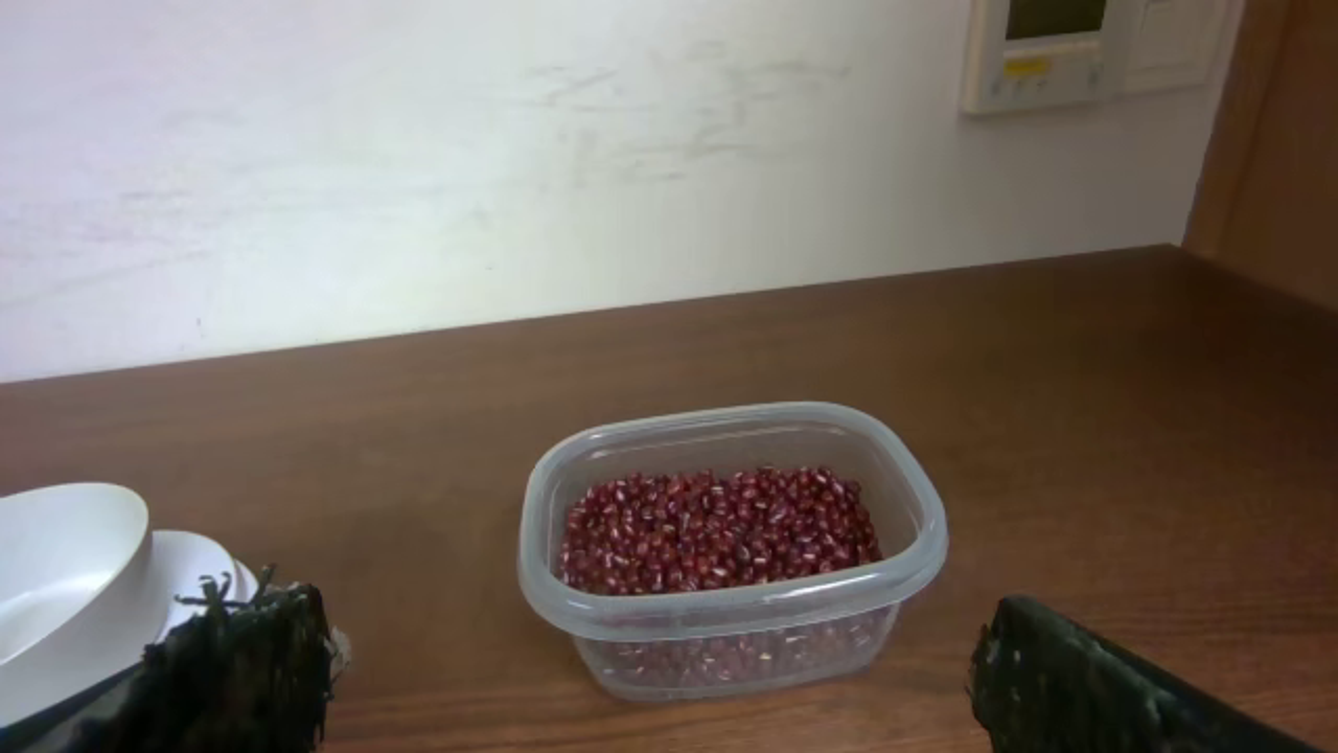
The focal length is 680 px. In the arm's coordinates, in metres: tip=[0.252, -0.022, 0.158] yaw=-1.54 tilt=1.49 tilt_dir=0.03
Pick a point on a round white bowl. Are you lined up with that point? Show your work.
Round white bowl: pixel (57, 655)
Spot straight below the gripper: below the picture
Gap right in the picture ≈ -0.212 m
Gap up in the picture ≈ 0.084 m
Picture right, in the arm's axes = (cos(yaw), sin(yaw)) = (cos(-1.54), sin(-1.54)) = (0.031, -1.000)
Picture up, in the arm's axes = (-sin(yaw), cos(yaw)) = (1.000, 0.031)
Move = gap right · picture right + gap up · picture up = -0.212 · (0.031, -1.000) + 0.084 · (1.000, 0.031) = (0.077, 0.215) m
New position = tip + move = (0.252, -0.022) + (0.077, 0.215) = (0.329, 0.193) m
Distance to move = √(0.077² + 0.215²) = 0.228 m
Lined up (within 0.02 m)? 0.228 ≥ 0.02, so no
